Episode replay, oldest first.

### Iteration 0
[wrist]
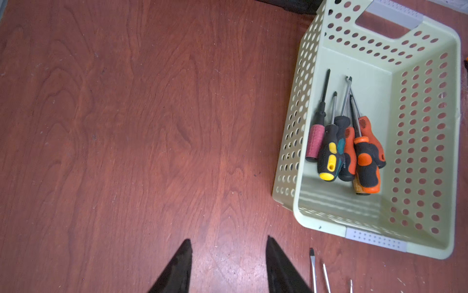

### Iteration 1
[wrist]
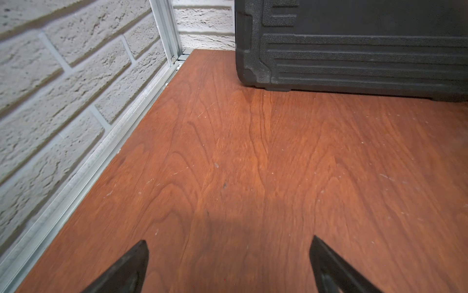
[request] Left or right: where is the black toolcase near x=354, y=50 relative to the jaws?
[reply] right
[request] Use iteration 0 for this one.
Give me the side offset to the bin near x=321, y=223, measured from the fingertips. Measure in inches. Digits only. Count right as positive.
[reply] +3.8
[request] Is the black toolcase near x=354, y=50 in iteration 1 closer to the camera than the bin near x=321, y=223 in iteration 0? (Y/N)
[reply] N
